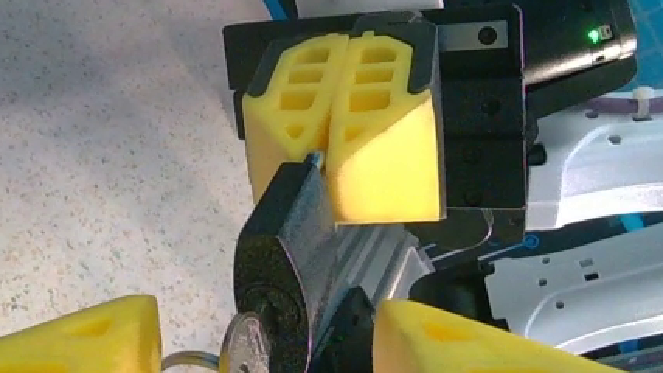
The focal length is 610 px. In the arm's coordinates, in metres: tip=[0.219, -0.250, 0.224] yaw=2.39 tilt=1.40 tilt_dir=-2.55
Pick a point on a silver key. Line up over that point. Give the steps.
Silver key: pixel (246, 341)
Going straight down, the gripper lands at: (218, 347)
Error right in the image ≈ 0.006 m
Error up in the image ≈ 0.003 m
Image right, in the arm's axes = (cos(yaw), sin(yaw)) = (cos(2.39), sin(2.39)) = (-0.731, 0.683)
Image up, in the arm's axes = (-sin(yaw), cos(yaw)) = (-0.683, -0.731)
Move = error right × image right + error up × image up = 0.006 × (-0.731, 0.683) + 0.003 × (-0.683, -0.731) = (-0.006, 0.002) m
Target = tip + move = (0.219, -0.250) + (-0.006, 0.002) = (0.213, -0.248) m
Length of the move = √((-0.006)² + 0.002²) = 0.006 m
Lined up before moving (within 0.02 m)? 0.006 < 0.02, so yes
